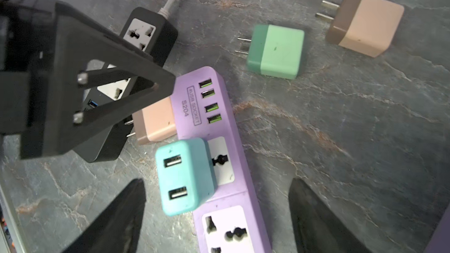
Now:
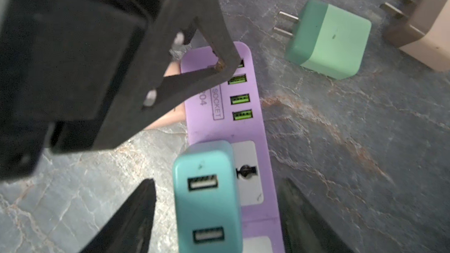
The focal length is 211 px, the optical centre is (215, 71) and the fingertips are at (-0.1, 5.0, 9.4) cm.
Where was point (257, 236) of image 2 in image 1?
[233, 206]
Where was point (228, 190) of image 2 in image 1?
[187, 163]
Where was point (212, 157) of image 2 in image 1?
[177, 144]
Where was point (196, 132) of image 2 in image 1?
[183, 136]
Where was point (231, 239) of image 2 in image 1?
[191, 193]
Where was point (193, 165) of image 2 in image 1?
[166, 151]
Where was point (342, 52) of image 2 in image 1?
[284, 59]
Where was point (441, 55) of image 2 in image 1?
[366, 45]
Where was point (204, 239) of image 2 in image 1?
[176, 196]
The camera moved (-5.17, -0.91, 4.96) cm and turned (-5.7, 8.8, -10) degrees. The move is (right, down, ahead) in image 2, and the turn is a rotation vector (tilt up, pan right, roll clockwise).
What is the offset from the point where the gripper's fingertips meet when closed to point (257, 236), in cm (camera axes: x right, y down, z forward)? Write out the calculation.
Same point in image 1: (233, 206)
Lens distortion: small
With the camera's turn undone = (233, 206) rotated by (5.7, -8.8, 10) degrees = (180, 177)
Shift in x = 180 - 257 = -77 px
Pixels from centre = 180 - 215 = -35 px
Depth = (focal length × move right - pixels from centre × move ahead) / shift = (211 × (-5.17) - (-35) × 4.96) / (-77) = (-1090.87 - (-173.6)) / (-77) = -917.27 / (-77) = 11.9 cm
Right of the camera ≈ 2.4 cm
Down from the camera ≈ 8.7 cm
Offset = (right, down, depth) - fingertips = (2.4, 8.7, 11.9) - (-0.1, 5.0, 9.4) = (2.5, 3.7, 2.5) cm
Is that point where the fingertips would close? no
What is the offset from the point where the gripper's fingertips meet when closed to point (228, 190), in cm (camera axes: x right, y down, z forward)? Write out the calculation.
Same point in image 1: (187, 163)
Lens distortion: small
With the camera's turn undone = (187, 163) rotated by (5.7, -8.8, 10) degrees = (141, 133)
Shift in x = 141 - 228 = -87 px
Pixels from centre = 141 - 215 = -74 px
Depth = (focal length × move right - pixels from centre × move ahead) / shift = (211 × (-5.17) - (-74) × 4.96) / (-87) = (-1090.87 - (-367.04)) / (-87) = -723.83 / (-87) = 8.3 cm
Right of the camera ≈ 0.5 cm
Down from the camera ≈ 4.4 cm
Offset = (right, down, depth) - fingertips = (0.5, 4.4, 8.3) - (-0.1, 5.0, 9.4) = (0.6, -0.6, -1.1) cm
Is that point where the fingertips would close? maybe
